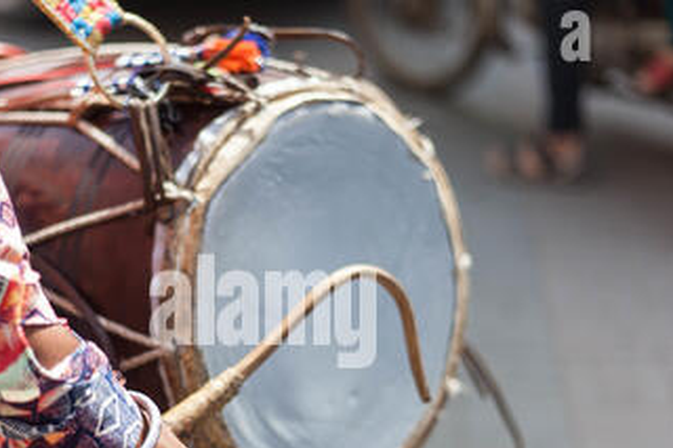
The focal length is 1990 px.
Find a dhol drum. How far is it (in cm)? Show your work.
Position in the image: (238, 247)
Opposite edges: (7, 49), (423, 440)
Span in pixels = √((423 - 7)² + (440 - 49)²) = 571 px
Actual span ≈ 50.0 cm
Distance from the camera = focal length · actual span / span in pixels = 1990 · 50.0 / 571 = 174.3 cm
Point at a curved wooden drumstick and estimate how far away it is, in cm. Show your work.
Position in the image: (278, 337)
Opposite edges: (165, 415), (409, 299)
Span in pixels = √((409 - 165)² + (415 - 299)²) = 270 px
Actual span ≈ 21.3 cm
Distance from the camera = focal length · actual span / span in pixels = 1990 · 21.3 / 270 = 157.0 cm
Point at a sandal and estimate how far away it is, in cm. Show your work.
Position in the image: (535, 163)
Opposite edges: (486, 158), (585, 169)
Span in pixels = √((585 - 486)² + (169 - 158)²) = 100 px
Actual span ≈ 18.5 cm
Distance from the camera = focal length · actual span / span in pixels = 1990 · 18.5 / 100 = 368.1 cm
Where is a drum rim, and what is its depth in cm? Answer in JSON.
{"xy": [188, 251], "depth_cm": 167.0}
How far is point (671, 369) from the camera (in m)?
2.94
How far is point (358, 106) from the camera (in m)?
1.77
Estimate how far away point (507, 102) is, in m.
4.19
